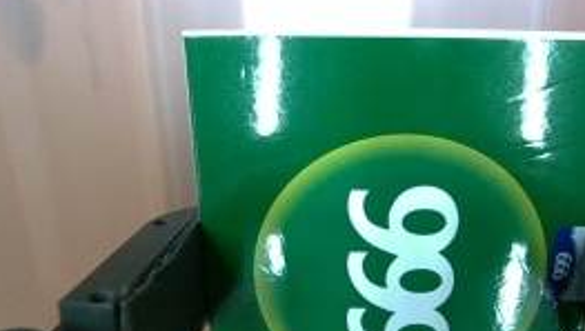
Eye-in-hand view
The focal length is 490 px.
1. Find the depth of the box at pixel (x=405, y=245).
81 mm
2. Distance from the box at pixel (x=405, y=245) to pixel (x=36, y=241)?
170 mm
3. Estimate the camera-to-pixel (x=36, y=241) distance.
202 mm
